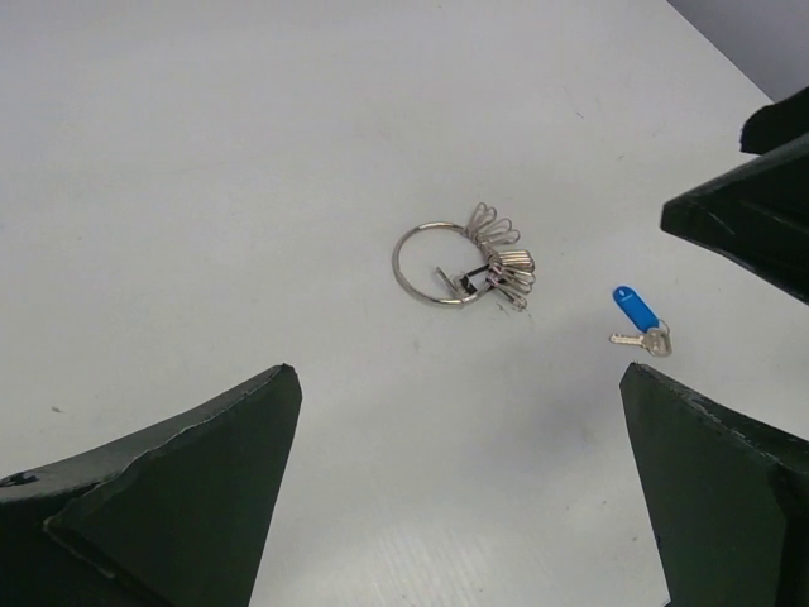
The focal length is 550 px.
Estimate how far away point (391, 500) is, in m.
0.34
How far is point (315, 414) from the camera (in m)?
0.36
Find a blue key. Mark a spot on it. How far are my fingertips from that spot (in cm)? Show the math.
Where the fingertips would meet: at (463, 376), depth ≈ 14.9 cm
Blue key: at (628, 300), depth ≈ 46.4 cm
Forward = object depth - fingertip depth = 46.4 - 14.9 = 31.5 cm
Right of the fingertips ≈ 13.7 cm
Down from the fingertips ≈ -2.5 cm
Distance = √(forward² + right² + down²) = √(31.5² + 13.7² + (-2.5)²) = 34.4 cm
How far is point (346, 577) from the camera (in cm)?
31.5
